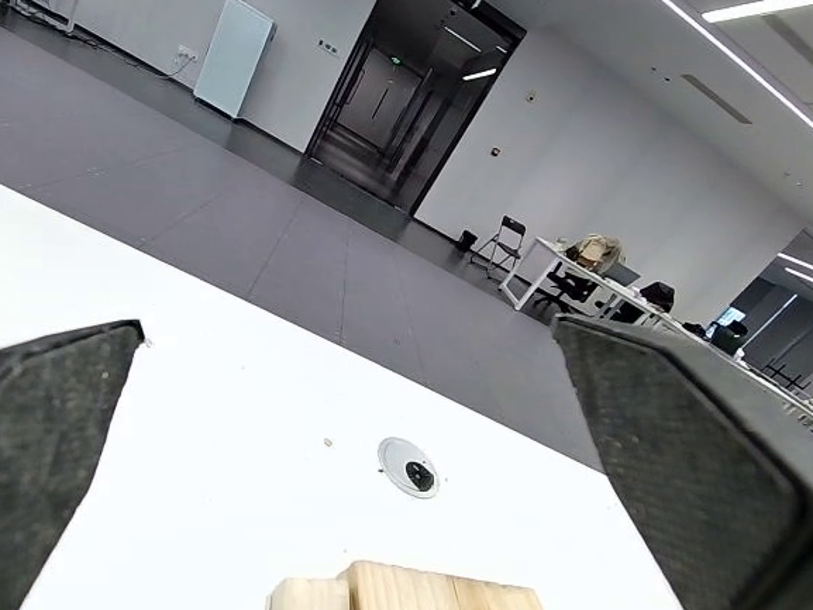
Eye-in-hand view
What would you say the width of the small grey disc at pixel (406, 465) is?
6.1 cm.

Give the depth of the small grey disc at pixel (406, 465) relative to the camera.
36.4 cm.

